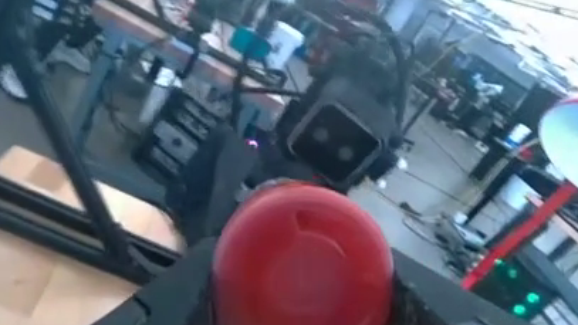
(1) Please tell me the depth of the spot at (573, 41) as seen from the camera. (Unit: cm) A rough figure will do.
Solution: 438 centimetres from the camera.
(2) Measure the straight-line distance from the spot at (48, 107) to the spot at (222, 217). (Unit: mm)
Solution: My estimate is 347 millimetres.
